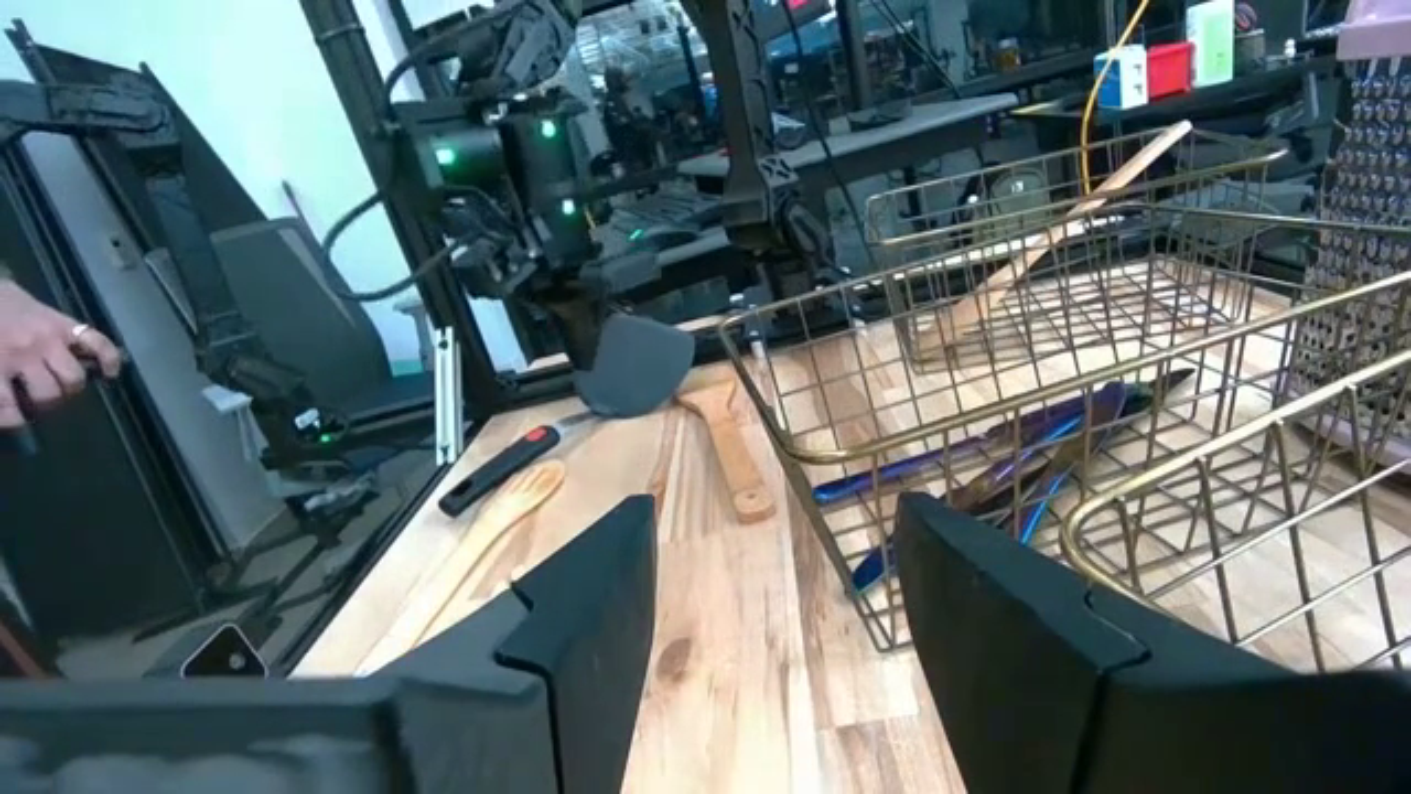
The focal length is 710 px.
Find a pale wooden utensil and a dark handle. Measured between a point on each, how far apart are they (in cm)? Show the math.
Pale wooden utensil: pixel (708, 400), depth: about 65.3 cm
Dark handle: pixel (536, 442), depth: about 62.2 cm
Offset across the image: about 15.4 cm
Depth offset = 65.3 - 62.2 = 3.1 cm
Total distance = sqrt(offset across the image^2 + depth offset^2) = sqrt(15.4^2 + 3.1^2) = 15.7 cm
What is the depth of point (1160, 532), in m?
0.348
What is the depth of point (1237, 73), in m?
2.439
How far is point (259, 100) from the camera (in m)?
2.997
